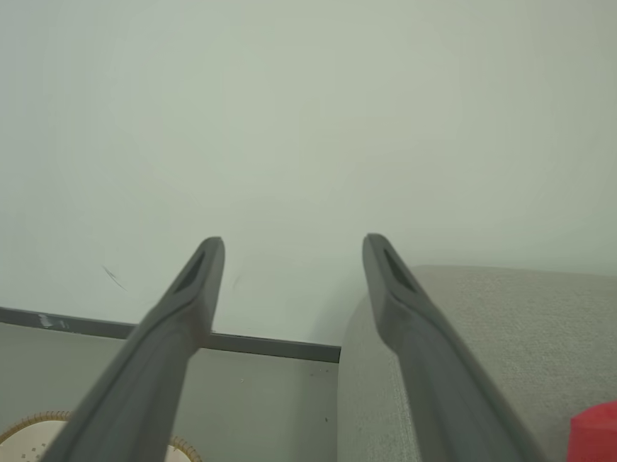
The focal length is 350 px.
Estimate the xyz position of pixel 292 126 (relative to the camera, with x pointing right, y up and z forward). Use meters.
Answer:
(-0.022, 0.148, 0.496)

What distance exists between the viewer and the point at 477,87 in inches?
17.69

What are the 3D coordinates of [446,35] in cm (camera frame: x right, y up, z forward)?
(16.2, 22.9, 42.3)

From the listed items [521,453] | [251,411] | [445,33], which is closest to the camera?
[521,453]

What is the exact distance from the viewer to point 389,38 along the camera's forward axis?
430mm

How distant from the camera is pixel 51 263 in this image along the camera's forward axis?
2.203 feet

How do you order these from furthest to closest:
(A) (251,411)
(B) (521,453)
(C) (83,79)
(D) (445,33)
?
(A) (251,411), (C) (83,79), (D) (445,33), (B) (521,453)

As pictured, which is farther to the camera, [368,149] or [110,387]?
[368,149]

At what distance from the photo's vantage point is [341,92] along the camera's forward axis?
46.7 cm

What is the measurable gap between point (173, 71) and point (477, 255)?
530mm

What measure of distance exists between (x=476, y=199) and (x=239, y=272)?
0.404 meters

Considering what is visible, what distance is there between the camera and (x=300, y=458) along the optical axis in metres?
0.570

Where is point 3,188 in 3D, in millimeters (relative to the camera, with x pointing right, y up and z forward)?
(-565, 80, 592)

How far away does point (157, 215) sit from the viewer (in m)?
0.593

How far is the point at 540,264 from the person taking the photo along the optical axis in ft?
1.859

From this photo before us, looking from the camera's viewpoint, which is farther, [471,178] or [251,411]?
[251,411]

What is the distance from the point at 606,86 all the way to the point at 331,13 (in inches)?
13.24

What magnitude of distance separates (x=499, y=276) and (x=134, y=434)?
18.09 inches

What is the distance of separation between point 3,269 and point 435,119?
34.80 inches

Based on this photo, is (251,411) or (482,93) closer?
(482,93)

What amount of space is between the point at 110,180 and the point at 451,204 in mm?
547

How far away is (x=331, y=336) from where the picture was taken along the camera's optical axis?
0.701 m

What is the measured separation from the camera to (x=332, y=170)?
1.721ft
